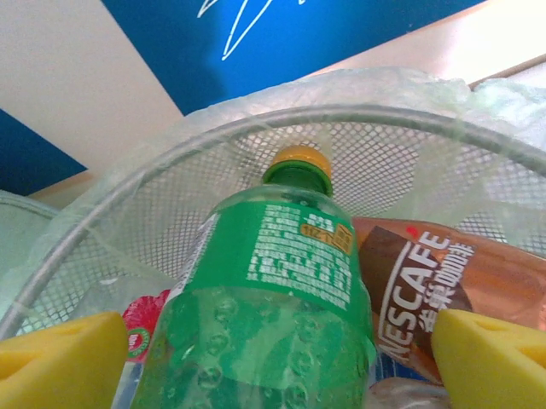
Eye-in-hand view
If I push the brown Nescafe bottle at <435, 281> from its right side, will it move away from the centre or toward the centre of the photo?
Options: away from the centre | toward the centre
toward the centre
After turning the image 90 degrees clockwise, is the green bottle at <281, 289> above or below the brown Nescafe bottle at <435, 281>?
Options: below | above
above
